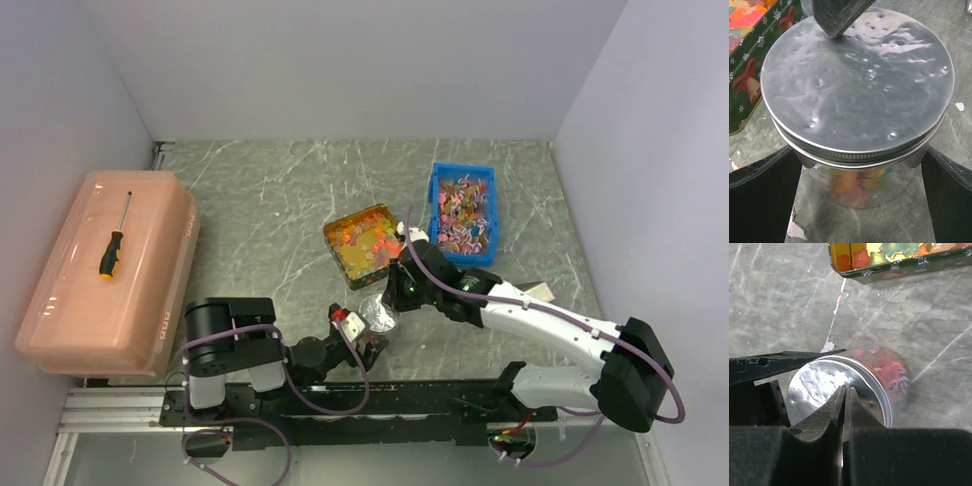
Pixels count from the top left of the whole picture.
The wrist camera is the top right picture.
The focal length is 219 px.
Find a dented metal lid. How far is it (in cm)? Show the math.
Location: (860, 86)
Endpoints: (765, 101), (953, 70)
Apparent span = √((953 - 765)² + (101 - 70)²) = 191 px
Real span ≈ 7.8 cm
Depth = focal length × real span / apparent span = 219 × 7.8 / 191 = 8.9 cm
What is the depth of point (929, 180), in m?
0.129
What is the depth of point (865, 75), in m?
0.091
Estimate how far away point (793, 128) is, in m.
0.078
